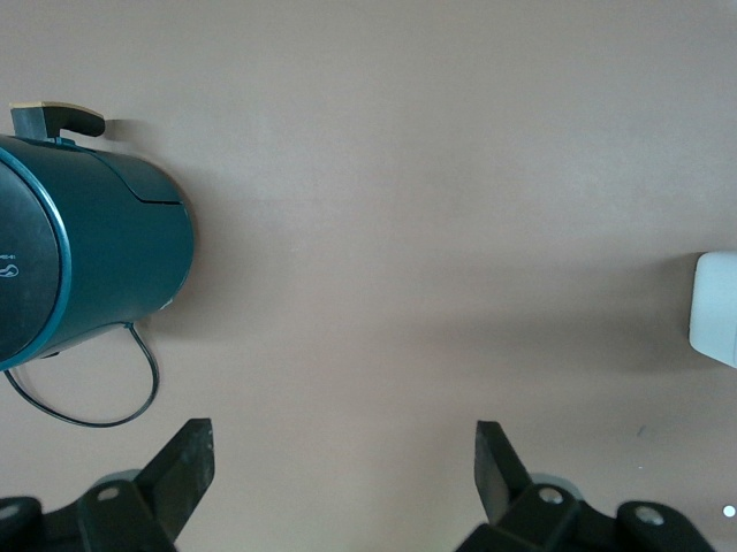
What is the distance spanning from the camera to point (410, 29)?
57.9cm

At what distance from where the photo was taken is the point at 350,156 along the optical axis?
1.979 feet

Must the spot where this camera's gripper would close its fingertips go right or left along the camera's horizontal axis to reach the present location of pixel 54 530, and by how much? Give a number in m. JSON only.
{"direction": "left", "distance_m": 0.062}

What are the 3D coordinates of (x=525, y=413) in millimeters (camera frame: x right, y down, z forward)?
(224, 193, 648)

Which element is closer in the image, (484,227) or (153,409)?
(484,227)

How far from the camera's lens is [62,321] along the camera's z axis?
0.38m

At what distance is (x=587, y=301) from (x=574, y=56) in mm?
328

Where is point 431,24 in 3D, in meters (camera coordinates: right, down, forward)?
(0.077, -0.335, 0.578)

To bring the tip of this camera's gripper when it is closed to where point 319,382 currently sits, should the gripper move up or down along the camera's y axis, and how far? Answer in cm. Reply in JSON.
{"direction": "down", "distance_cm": 8.5}

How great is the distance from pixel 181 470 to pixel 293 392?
0.54 metres

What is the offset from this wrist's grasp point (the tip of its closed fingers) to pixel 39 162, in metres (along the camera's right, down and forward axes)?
(-0.278, -0.165, 0.220)

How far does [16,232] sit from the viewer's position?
0.37 meters

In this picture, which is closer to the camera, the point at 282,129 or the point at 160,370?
the point at 282,129

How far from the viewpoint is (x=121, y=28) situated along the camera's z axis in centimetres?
58.6

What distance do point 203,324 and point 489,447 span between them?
578 mm

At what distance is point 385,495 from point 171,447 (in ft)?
2.00

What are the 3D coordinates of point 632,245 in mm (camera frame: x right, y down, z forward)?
(359, -49, 611)

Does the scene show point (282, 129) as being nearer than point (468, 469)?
Yes

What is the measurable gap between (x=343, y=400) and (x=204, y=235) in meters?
0.31

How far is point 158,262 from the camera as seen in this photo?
52.5 cm

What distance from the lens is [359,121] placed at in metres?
0.60

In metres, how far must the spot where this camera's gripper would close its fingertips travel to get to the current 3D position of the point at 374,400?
0.50

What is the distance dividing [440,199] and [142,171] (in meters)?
0.39

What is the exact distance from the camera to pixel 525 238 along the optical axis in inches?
24.12

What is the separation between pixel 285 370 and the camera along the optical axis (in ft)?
2.12
